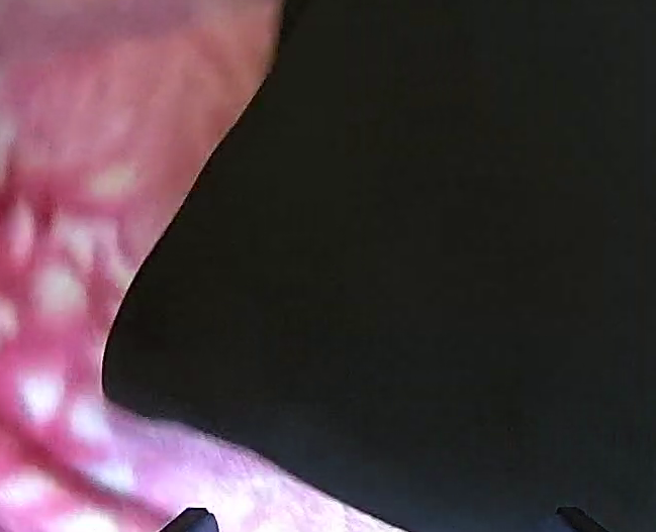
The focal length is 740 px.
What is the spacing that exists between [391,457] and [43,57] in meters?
0.183

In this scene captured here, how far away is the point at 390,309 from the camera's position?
0.234 meters

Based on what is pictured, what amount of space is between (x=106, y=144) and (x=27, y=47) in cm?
5.4

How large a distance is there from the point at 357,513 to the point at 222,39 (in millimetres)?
174

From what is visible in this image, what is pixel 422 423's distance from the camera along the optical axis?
0.222m

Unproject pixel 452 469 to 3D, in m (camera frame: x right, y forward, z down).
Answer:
(0.037, 0.218, 0.061)

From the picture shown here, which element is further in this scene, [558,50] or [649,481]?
[558,50]

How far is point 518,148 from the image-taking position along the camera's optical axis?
10.83 inches

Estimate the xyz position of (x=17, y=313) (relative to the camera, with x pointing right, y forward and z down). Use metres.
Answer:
(-0.094, 0.214, 0.013)

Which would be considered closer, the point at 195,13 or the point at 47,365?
the point at 47,365

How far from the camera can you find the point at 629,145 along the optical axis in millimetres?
294

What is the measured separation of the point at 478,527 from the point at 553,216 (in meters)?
0.116

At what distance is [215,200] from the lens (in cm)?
23.8

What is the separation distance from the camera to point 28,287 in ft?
0.716

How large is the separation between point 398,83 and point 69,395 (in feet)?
0.523

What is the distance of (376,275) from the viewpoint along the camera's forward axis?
23.8cm

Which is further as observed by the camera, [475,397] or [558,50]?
[558,50]

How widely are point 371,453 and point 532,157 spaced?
13.0cm

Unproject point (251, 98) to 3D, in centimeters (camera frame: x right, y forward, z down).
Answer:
(-2.7, 26.2, -6.0)

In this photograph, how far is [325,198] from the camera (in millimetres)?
246

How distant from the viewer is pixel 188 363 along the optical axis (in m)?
0.215
